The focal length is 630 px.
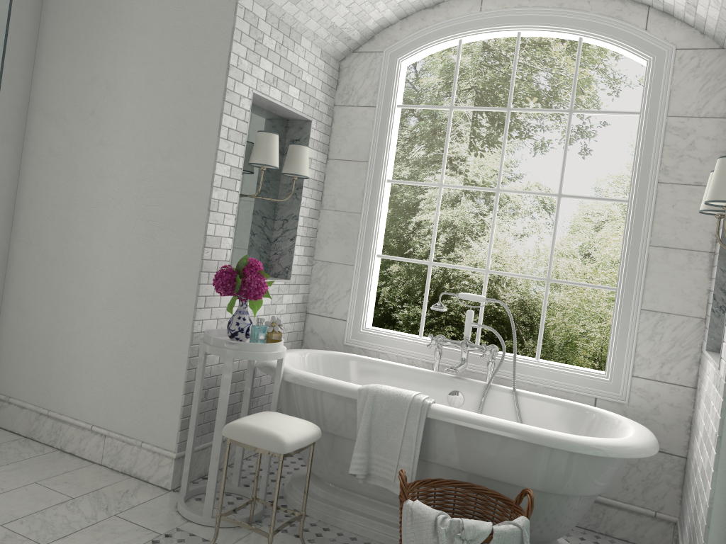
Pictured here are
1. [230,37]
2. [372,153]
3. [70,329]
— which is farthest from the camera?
[372,153]

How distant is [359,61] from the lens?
175 inches

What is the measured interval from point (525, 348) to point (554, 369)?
5.24m

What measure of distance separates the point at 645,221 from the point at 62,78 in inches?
143

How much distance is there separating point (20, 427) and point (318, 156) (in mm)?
2573

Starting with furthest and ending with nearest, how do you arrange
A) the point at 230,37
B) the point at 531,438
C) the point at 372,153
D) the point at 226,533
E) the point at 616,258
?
the point at 616,258
the point at 372,153
the point at 230,37
the point at 226,533
the point at 531,438

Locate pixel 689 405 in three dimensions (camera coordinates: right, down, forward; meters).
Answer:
(1.80, 0.88, 3.46)

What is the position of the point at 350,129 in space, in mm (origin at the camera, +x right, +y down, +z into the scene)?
(-88, -821, 4432)

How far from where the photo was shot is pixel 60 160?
3906 millimetres

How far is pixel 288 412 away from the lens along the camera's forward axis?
3.41m

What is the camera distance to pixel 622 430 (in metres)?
3.14

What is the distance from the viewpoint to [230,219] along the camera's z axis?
3.57 meters

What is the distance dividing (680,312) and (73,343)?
3526 mm

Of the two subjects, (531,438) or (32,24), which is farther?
(32,24)

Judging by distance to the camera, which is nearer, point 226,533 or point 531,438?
point 531,438

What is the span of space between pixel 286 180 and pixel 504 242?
539 cm

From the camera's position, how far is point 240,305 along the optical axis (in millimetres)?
3300

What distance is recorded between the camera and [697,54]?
3.54m

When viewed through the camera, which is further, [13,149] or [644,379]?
[13,149]

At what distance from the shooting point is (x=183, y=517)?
3.12 meters

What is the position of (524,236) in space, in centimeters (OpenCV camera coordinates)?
(229, -13, 892)

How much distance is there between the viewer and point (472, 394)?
3.67 m

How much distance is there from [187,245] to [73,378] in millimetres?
1145
